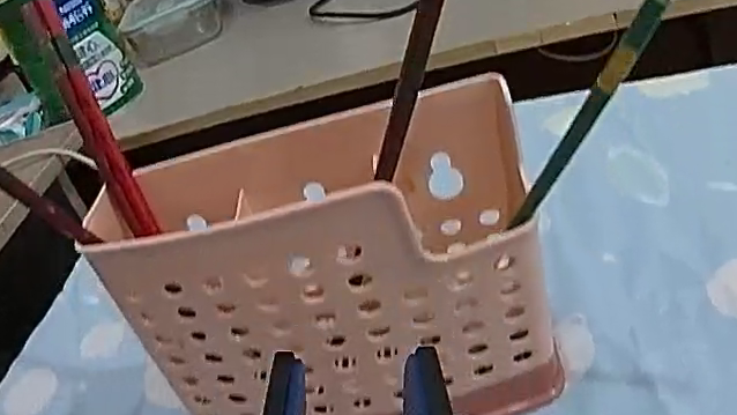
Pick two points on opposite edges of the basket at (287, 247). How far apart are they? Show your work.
Actual span ~ 17.6 cm
Edge pixels: (140, 338), (537, 236)
Span in the image = sqrt((537 - 140)**2 + (338 - 236)**2) = 410 px
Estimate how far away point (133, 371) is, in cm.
42.8
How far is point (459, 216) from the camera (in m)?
0.332
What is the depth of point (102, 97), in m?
0.802
